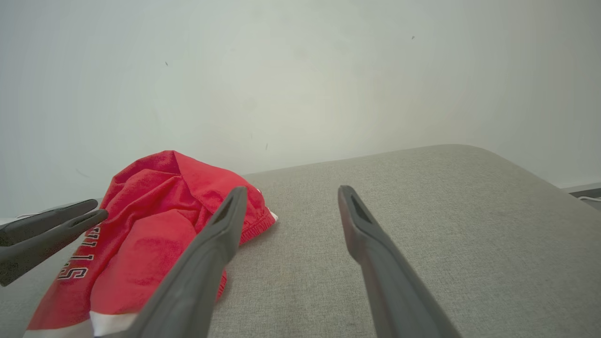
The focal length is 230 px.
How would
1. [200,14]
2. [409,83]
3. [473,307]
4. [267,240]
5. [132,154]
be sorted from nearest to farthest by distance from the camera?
[473,307]
[267,240]
[200,14]
[409,83]
[132,154]

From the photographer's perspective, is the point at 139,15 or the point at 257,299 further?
the point at 139,15

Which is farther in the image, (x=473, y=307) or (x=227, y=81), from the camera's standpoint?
(x=227, y=81)

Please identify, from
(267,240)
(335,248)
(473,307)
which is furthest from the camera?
(267,240)

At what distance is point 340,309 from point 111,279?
0.189 m

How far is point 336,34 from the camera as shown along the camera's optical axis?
47.8cm

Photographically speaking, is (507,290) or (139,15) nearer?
(507,290)

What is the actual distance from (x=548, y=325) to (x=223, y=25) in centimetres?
62.4

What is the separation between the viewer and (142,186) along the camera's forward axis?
244 millimetres

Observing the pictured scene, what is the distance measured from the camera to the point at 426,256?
0.218m

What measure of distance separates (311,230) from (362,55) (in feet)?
1.337

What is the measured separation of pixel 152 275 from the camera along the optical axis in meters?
0.184

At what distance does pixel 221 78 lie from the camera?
52.1 centimetres

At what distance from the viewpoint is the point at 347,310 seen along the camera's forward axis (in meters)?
0.188

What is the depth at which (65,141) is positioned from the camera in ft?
1.938

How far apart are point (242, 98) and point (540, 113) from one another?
2.362ft

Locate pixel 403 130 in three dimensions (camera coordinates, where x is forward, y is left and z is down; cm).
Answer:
(56.5, -25.4, -9.4)

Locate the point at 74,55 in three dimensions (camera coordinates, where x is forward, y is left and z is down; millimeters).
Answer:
(502, 520, -262)

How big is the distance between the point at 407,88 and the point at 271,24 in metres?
0.329

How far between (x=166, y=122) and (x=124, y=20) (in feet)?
0.751

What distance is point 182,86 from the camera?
53.0 centimetres

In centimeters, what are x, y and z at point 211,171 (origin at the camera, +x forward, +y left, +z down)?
(26.5, 10.2, 0.4)

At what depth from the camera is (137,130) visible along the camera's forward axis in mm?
576
